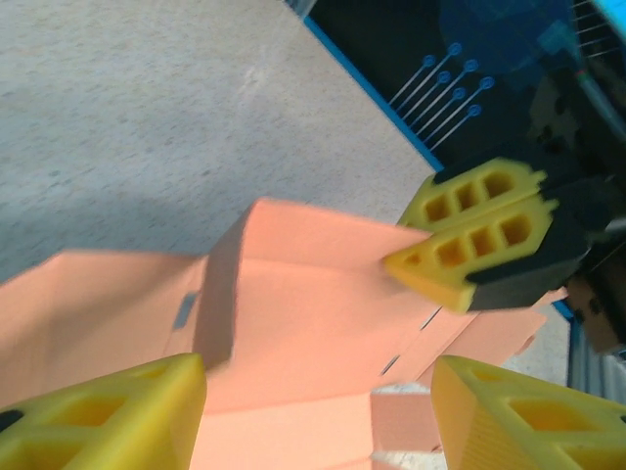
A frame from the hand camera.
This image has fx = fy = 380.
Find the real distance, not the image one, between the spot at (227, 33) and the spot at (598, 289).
about 47.7 cm

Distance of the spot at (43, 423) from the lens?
about 6.1 cm

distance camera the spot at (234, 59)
about 44.7 cm

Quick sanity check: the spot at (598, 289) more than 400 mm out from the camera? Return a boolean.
false

